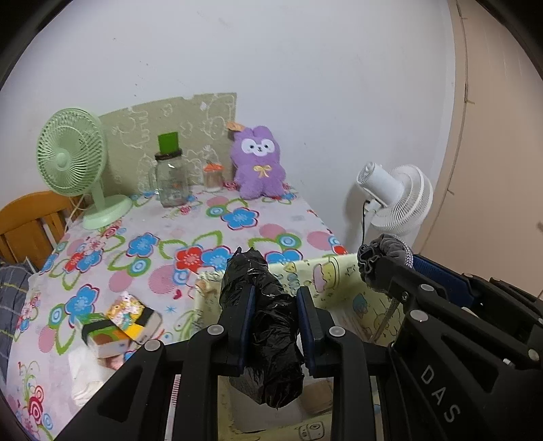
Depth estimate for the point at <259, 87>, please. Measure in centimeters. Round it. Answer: I'd say 50 centimeters.
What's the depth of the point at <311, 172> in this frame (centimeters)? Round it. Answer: Maybe 71 centimeters.
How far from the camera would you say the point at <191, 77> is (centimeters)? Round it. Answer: Depth: 42 centimeters.
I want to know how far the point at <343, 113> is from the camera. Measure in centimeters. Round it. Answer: About 60 centimeters.
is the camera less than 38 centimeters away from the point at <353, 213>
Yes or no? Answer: no
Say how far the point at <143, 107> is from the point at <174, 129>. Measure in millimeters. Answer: That's roughly 130 millimeters.
